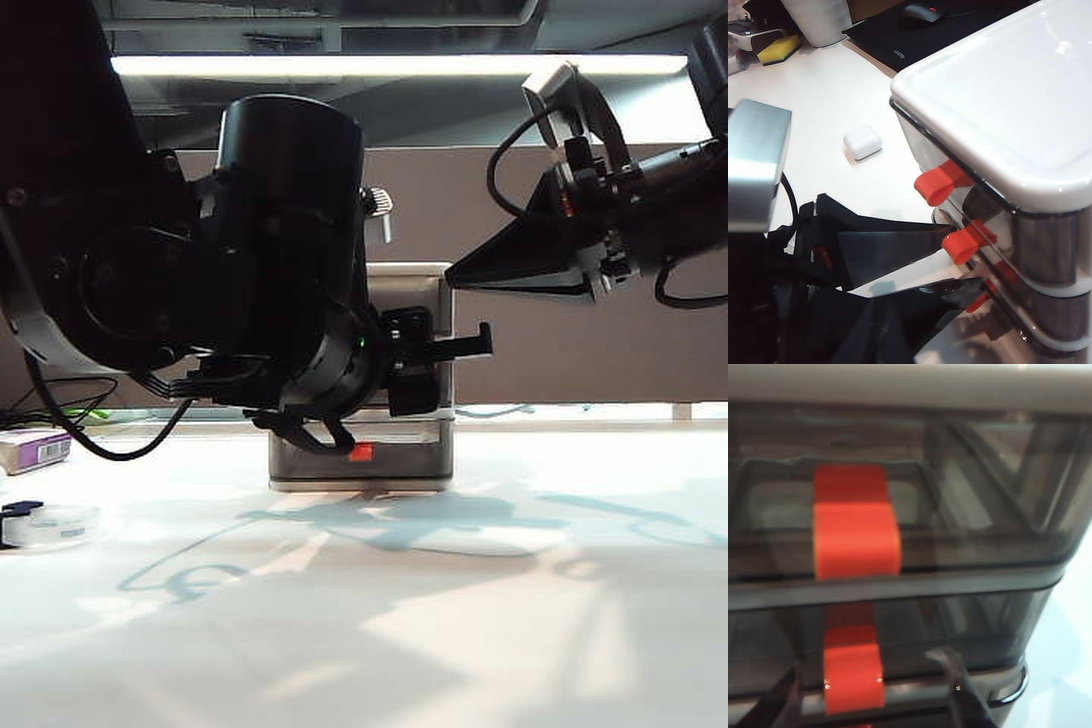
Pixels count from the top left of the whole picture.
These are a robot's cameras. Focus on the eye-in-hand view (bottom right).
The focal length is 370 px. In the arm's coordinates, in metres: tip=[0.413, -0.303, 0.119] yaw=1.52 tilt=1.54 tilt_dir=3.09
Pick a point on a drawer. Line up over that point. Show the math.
Drawer: at (855, 667)
Where the gripper would land: (875, 681)
Offset right in the picture ≈ -0.005 m
Offset up in the picture ≈ 0.006 m
Picture right, in the arm's axes = (cos(yaw), sin(yaw)) = (cos(1.52), sin(1.52)) = (0.051, 0.999)
Picture up, in the arm's axes = (-sin(yaw), cos(yaw)) = (-0.999, 0.051)
Move = offset right × picture right + offset up × picture up = -0.005 × (0.051, 0.999) + 0.006 × (-0.999, 0.051) = (-0.006, -0.005) m
Target = tip + move = (0.413, -0.303) + (-0.006, -0.005) = (0.407, -0.308) m
Length of the move = √((-0.006)² + (-0.005)²) = 0.008 m
Lined up before the move (within 0.02 m)? 0.008 < 0.02, so yes
